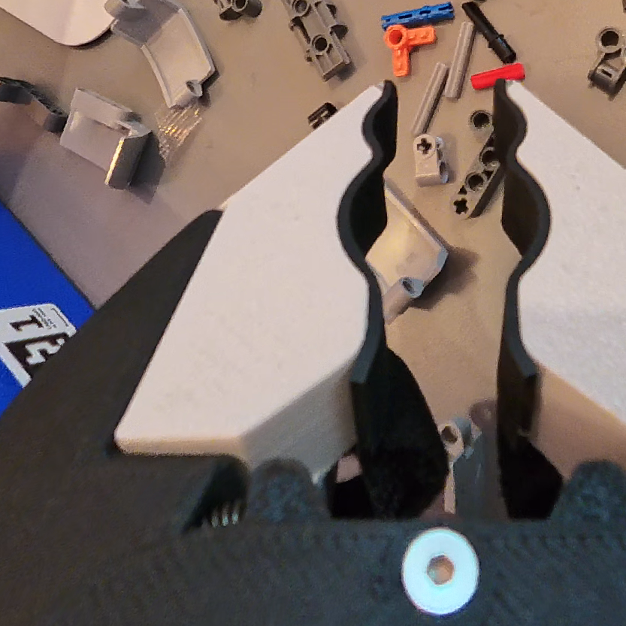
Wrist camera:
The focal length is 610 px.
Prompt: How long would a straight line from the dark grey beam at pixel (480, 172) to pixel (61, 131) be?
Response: 186 millimetres or so.

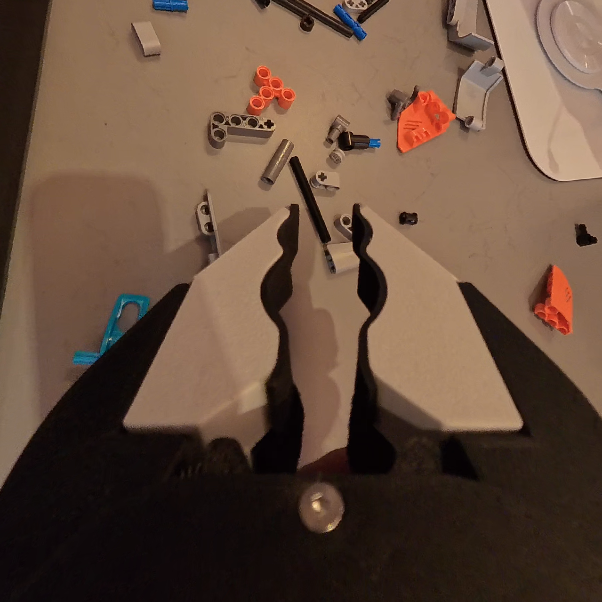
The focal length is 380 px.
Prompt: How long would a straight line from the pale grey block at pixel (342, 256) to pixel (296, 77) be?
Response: 102 millimetres or so.

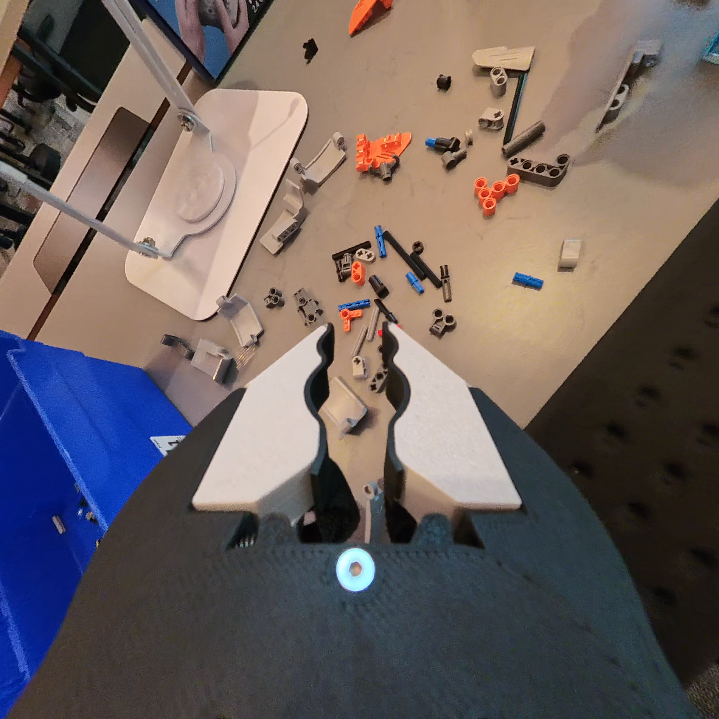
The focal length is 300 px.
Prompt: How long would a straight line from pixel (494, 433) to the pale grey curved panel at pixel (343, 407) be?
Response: 139 millimetres or so.

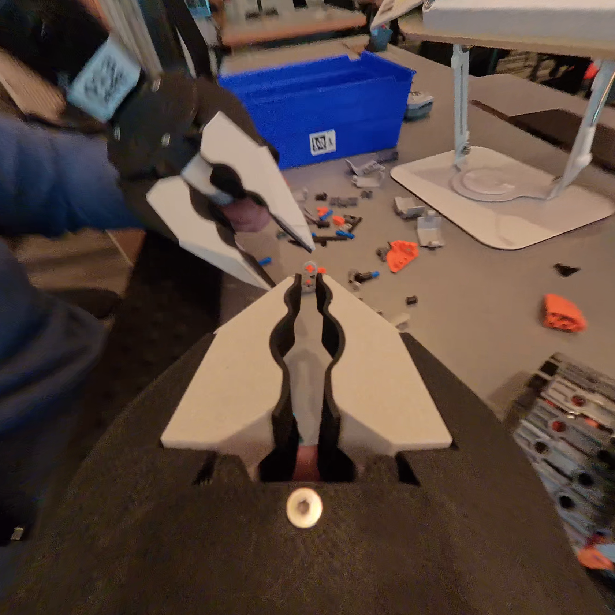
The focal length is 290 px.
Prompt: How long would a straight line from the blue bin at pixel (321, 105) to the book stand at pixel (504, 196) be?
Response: 275 millimetres or so.

